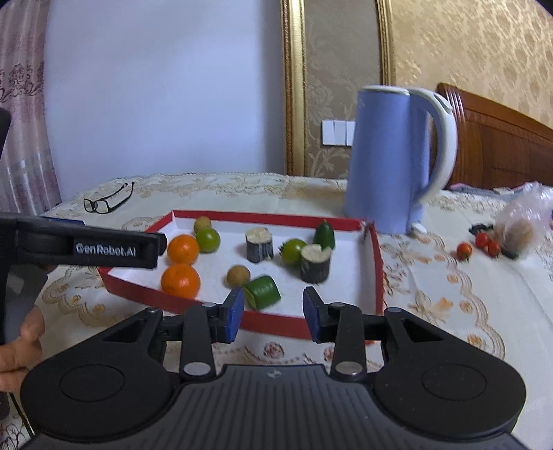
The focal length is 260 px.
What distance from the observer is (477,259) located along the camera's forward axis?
0.991ft

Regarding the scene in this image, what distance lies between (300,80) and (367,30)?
13.35 inches

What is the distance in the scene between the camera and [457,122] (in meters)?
0.76

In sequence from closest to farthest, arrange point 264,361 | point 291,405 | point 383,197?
point 291,405 < point 264,361 < point 383,197

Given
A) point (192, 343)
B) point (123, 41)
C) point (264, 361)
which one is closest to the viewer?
point (192, 343)

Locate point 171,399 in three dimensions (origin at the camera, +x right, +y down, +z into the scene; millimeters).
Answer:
(-22, 37, 45)

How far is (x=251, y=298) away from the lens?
0.793ft

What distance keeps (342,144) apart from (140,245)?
2.850ft

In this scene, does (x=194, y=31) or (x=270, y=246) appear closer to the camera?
(x=270, y=246)

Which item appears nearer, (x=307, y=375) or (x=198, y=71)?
(x=307, y=375)

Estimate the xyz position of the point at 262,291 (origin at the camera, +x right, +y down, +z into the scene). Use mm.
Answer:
(-11, 58, 241)

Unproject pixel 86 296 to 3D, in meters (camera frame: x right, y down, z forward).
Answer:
(-0.240, 0.084, 0.262)

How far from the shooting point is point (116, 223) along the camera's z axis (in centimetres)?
45.7

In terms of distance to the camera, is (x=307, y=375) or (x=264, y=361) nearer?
(x=307, y=375)

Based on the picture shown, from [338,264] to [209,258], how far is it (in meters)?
0.17

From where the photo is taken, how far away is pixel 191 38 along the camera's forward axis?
0.78 metres

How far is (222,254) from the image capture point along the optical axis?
0.35 meters

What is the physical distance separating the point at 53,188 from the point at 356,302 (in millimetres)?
1510

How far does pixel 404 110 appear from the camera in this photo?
310 millimetres

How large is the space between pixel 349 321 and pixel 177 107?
1.06 metres

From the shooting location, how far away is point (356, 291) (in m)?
0.27

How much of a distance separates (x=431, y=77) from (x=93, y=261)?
1177mm

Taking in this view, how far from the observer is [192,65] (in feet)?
2.73
